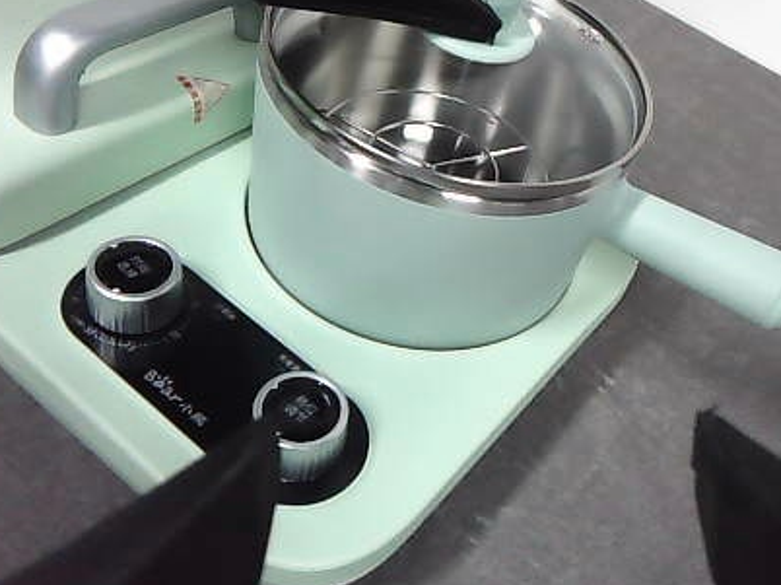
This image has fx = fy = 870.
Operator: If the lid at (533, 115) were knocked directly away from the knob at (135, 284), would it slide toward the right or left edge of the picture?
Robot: right
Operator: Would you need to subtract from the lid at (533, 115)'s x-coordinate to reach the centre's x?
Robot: yes
